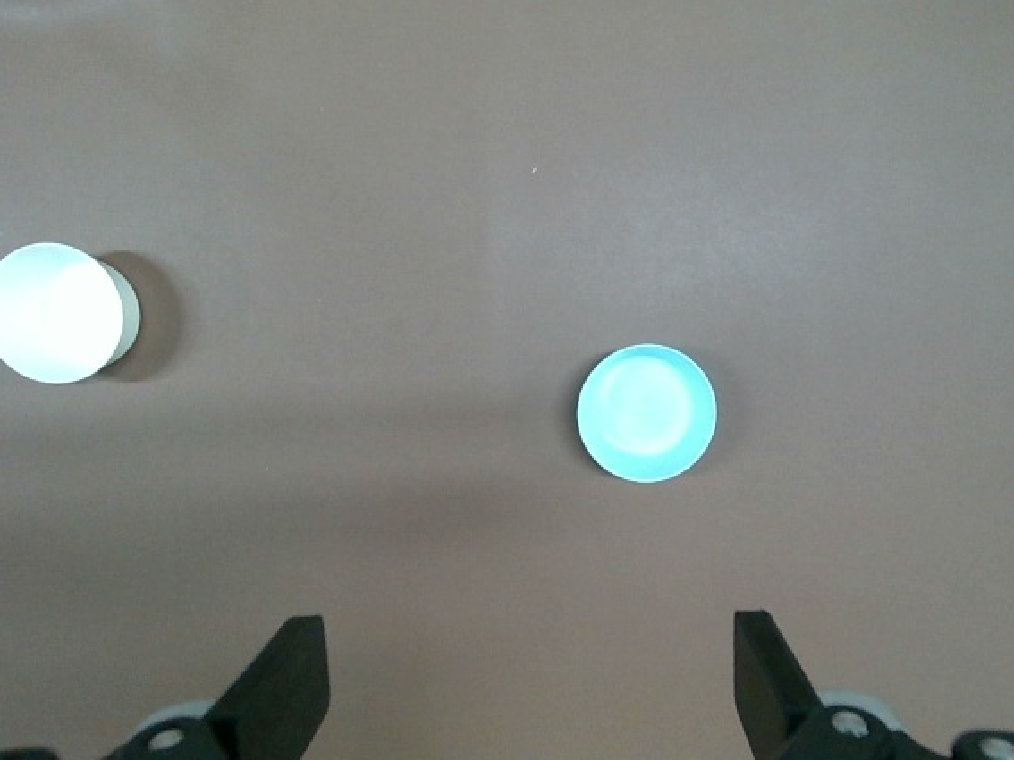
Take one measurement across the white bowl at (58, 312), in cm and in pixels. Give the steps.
Actual span ≈ 11.8 cm
Edges: (70, 247), (70, 383)
Span in the image = 383 - 247 = 136 px
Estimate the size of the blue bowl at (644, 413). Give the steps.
Actual span ≈ 12.5 cm
Edges: (576, 413), (718, 413)
Span in the image = 718 - 576 = 142 px
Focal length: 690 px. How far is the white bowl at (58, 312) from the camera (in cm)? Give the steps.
Depth = focal length * actual span / span in the image = 690 * 11.8 / 136 = 59.9 cm
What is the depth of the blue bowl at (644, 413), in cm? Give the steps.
Depth = focal length * actual span / span in the image = 690 * 12.5 / 142 = 60.7 cm
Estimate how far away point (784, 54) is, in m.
0.607
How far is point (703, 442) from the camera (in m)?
0.615
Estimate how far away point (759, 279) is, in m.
0.627
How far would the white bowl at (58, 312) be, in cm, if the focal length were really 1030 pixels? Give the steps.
Depth = focal length * actual span / span in the image = 1030 * 11.8 / 136 = 89.4 cm
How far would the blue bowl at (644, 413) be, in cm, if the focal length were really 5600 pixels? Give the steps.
Depth = focal length * actual span / span in the image = 5600 * 12.5 / 142 = 493.0 cm
